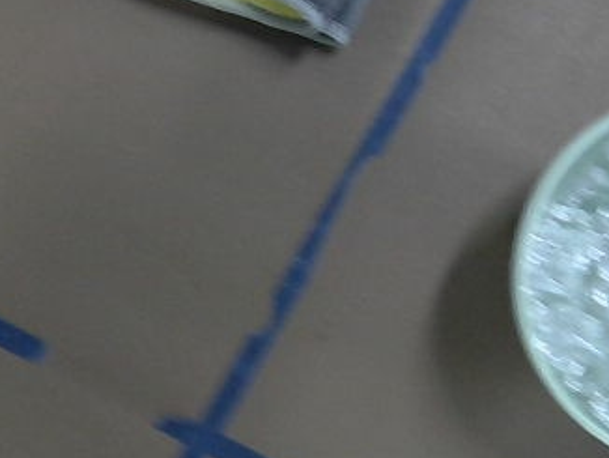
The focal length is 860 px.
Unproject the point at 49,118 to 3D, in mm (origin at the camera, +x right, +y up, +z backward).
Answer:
(-100, 43, -353)

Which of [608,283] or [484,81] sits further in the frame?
[484,81]

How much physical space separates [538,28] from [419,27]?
0.050m

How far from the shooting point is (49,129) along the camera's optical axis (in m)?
0.353

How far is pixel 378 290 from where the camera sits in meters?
0.347

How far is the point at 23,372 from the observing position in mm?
343

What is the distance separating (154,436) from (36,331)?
0.061 metres

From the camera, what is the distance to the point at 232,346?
0.345 metres

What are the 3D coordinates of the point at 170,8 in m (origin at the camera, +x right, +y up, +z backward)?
(-0.053, 0.089, -0.358)

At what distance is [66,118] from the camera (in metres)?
0.353

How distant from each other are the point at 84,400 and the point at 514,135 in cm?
20.2

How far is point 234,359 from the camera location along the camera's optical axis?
344 mm

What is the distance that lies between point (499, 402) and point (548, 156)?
0.103 meters

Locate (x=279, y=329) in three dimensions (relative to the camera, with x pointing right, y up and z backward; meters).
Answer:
(-0.010, -0.040, -0.345)

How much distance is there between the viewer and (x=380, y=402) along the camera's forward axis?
343 mm

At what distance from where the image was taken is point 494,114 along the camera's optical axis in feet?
1.160

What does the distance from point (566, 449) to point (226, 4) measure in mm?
224

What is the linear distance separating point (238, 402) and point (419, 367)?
74mm

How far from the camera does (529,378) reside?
13.53 inches

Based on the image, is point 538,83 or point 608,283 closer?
point 608,283
